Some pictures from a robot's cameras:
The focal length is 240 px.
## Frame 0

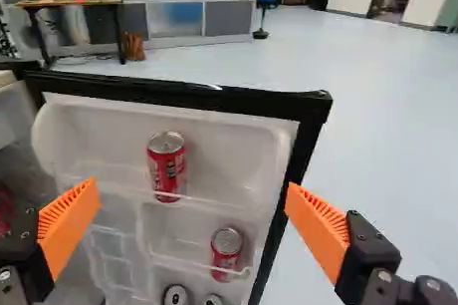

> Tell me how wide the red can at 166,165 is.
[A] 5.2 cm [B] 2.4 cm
[A]
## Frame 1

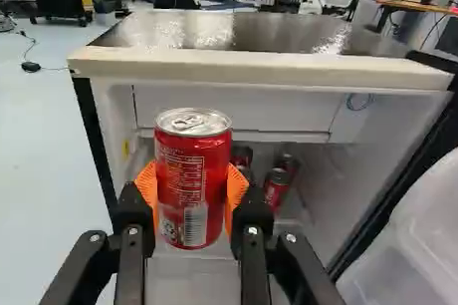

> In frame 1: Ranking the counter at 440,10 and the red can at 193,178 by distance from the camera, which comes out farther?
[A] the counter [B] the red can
[A]
